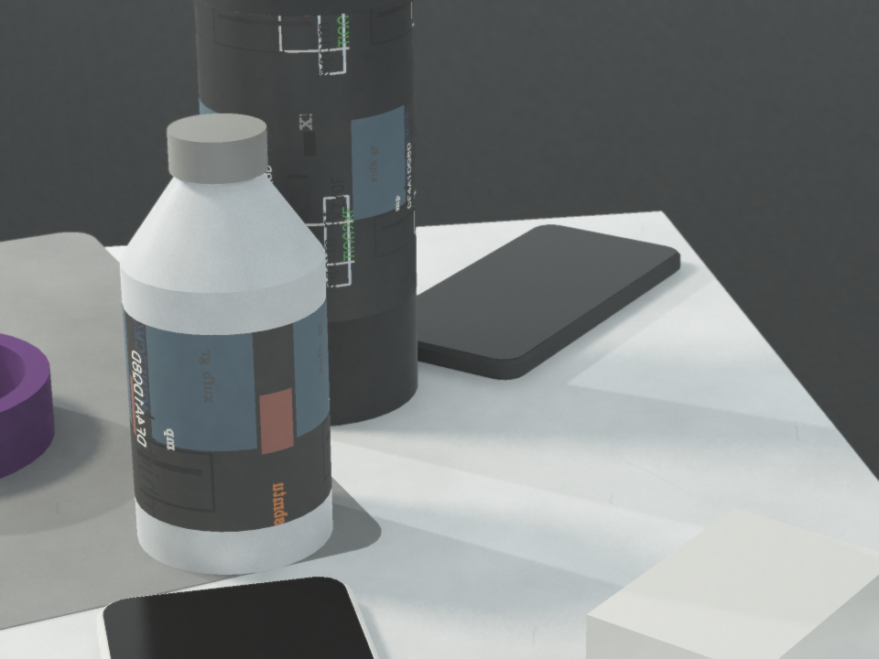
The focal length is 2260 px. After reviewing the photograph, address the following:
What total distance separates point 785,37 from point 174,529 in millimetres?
3272

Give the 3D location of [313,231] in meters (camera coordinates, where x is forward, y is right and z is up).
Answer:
(0.780, -0.043, 0.034)

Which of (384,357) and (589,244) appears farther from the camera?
(589,244)

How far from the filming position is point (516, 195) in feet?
10.160

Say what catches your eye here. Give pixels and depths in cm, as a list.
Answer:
- phone (534,298): 90.2 cm

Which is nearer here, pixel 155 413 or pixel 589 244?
pixel 155 413

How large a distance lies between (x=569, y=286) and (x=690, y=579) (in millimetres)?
312

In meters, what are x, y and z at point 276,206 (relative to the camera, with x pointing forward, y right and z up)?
(0.687, -0.049, 0.037)

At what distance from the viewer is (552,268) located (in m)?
0.933

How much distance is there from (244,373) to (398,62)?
0.488 ft

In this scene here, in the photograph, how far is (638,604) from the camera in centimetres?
60.2

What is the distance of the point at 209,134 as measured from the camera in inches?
26.70

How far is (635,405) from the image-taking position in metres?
0.825

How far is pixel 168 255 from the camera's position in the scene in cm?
67.7

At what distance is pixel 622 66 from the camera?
370.0 centimetres

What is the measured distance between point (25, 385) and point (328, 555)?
0.450ft

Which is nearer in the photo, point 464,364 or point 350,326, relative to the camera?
point 350,326

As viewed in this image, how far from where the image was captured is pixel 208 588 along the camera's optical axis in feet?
2.237
